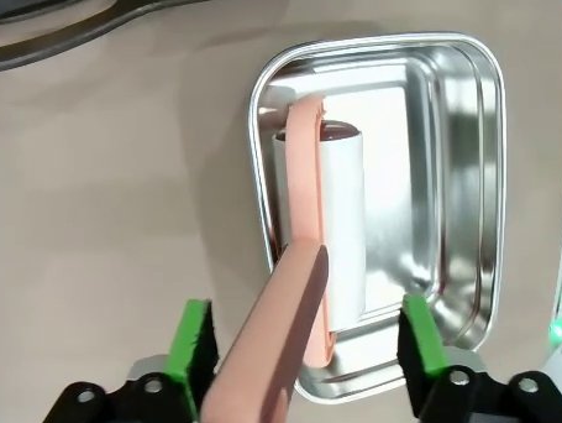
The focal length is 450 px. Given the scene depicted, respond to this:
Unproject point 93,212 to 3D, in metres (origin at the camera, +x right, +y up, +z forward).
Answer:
(-0.101, -0.001, 0.227)

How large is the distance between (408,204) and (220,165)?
115 mm

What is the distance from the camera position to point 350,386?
23.5cm

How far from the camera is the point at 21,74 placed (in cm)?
19.6

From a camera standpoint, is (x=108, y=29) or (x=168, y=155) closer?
(x=108, y=29)

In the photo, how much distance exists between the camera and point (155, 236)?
0.783ft

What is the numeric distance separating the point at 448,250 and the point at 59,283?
23.7 cm

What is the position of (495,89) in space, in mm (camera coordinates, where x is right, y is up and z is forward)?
(104, 59, 196)

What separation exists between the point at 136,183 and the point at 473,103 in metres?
0.183

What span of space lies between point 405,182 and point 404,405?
0.184 m

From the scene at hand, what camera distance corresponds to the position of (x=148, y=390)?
0.098 metres

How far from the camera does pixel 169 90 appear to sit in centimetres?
21.7

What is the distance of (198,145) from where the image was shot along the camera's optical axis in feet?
0.752

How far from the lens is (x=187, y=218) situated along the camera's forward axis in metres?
0.240

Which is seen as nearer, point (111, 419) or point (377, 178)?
point (111, 419)

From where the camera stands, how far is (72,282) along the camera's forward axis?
0.235m

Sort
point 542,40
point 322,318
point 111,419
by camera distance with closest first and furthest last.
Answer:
point 111,419 → point 322,318 → point 542,40

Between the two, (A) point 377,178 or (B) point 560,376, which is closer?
(A) point 377,178

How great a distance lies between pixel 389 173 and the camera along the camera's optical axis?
25.7 cm

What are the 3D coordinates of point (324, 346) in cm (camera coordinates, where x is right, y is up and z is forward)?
(2.1, -6.8, 21.7)

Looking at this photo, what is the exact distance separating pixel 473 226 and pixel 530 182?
0.283 feet

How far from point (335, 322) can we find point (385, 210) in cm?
7.8

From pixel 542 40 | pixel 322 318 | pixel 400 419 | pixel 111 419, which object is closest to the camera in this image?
pixel 111 419
